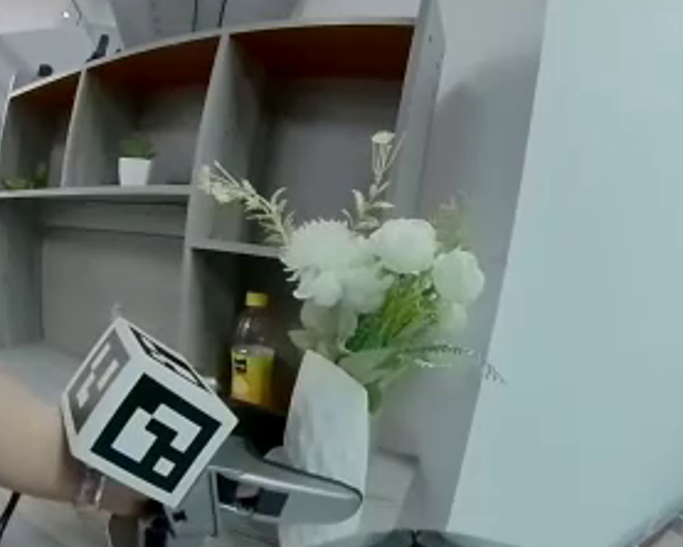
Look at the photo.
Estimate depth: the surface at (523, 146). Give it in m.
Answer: roughly 0.40 meters
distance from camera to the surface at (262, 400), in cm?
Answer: roughly 54 centimeters
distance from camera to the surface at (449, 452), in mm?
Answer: roughly 451 millimeters
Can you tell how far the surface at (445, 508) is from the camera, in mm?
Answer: roughly 440 millimeters
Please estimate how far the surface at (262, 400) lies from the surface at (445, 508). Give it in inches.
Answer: roughly 12 inches
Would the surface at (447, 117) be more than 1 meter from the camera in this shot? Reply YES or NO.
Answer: NO
